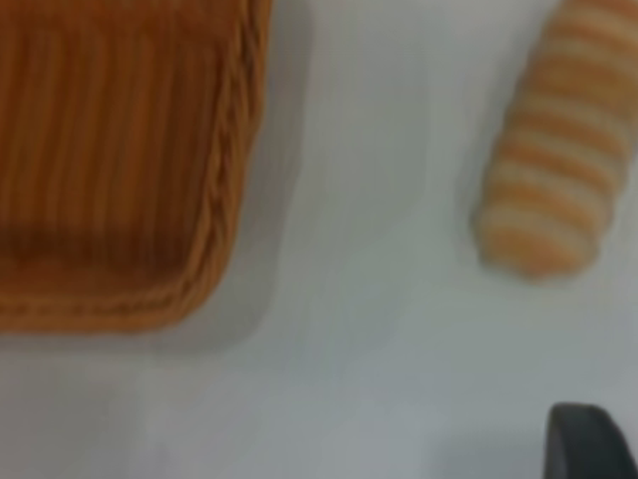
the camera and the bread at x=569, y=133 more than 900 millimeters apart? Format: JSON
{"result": false}

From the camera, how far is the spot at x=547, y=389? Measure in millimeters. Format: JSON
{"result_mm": 408}

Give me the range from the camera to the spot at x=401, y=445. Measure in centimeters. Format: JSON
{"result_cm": 40.7}

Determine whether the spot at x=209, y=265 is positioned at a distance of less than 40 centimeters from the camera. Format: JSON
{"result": true}

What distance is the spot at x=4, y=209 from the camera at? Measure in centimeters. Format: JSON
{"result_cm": 44.8}

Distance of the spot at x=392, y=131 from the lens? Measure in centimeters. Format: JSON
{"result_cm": 44.5}

